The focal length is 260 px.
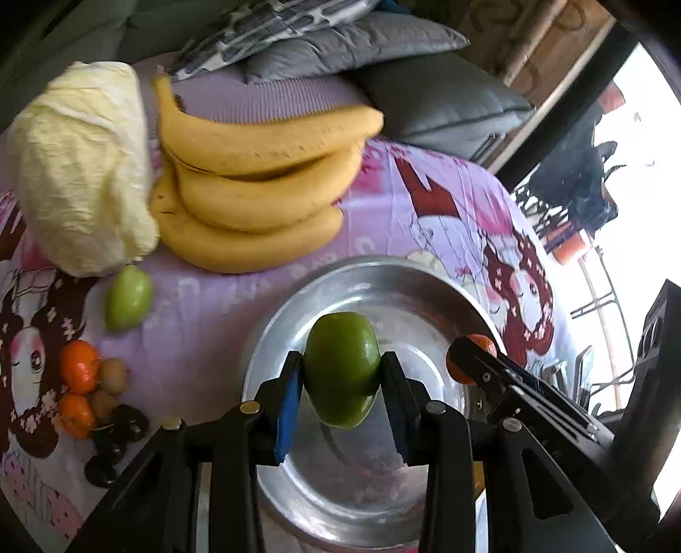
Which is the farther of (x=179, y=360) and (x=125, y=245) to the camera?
(x=179, y=360)

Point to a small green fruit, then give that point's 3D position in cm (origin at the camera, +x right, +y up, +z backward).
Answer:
(128, 295), at (-14.7, -0.2, -13.9)

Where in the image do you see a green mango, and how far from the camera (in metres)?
(342,367), 0.105 metres

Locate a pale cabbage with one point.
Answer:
(81, 170)

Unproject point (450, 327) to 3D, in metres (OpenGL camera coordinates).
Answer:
(0.105, -0.033, -0.229)

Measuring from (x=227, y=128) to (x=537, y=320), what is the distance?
40.1 cm

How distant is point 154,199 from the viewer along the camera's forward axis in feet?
0.473

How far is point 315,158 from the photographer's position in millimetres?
191

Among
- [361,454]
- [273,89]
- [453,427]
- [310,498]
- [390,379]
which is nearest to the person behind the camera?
[453,427]

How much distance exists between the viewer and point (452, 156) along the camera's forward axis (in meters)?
0.412

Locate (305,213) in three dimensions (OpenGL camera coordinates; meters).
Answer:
(-0.025, 0.059, -0.187)

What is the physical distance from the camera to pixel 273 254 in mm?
200

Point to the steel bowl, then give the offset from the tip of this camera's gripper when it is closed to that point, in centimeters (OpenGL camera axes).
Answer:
[425, 293], offset (7.7, 3.4, -9.3)

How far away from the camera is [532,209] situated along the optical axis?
90.8 centimetres

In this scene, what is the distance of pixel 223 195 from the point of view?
154mm

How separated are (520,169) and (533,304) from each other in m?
0.690

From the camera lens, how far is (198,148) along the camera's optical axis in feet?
0.408

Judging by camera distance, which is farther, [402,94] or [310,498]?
[402,94]

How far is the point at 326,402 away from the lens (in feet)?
0.356

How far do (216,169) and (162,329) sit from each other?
12.2 centimetres

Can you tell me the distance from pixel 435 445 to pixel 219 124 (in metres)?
0.193
